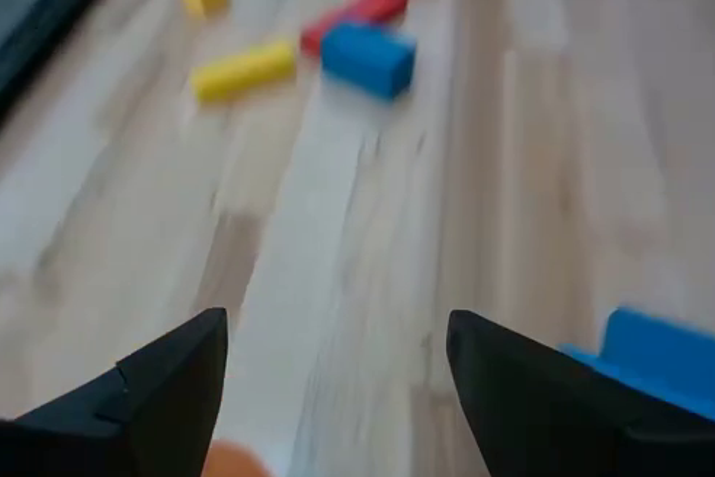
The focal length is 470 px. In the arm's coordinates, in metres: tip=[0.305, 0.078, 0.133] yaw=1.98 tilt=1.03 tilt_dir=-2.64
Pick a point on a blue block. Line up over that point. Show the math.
Blue block: pixel (369, 57)
Where the gripper would land: (363, 465)
Gap right in the image ≈ 0.026 m
Gap up in the image ≈ 0.238 m
Image right, in the arm's axes = (cos(yaw), sin(yaw)) = (cos(1.98), sin(1.98)) = (-0.398, 0.917)
Image up, in the arm's axes = (-sin(yaw), cos(yaw)) = (-0.917, -0.398)
Move = gap right × image right + gap up × image up = 0.026 × (-0.398, 0.917) + 0.238 × (-0.917, -0.398) = (-0.229, -0.071) m
Goal = tip + move = (0.305, 0.078) + (-0.229, -0.071) = (0.076, 0.007) m
Distance to move = √((-0.229)² + (-0.071)²) = 0.240 m
Lined up before the move (within 0.02 m)? 0.240 ≥ 0.02, so no
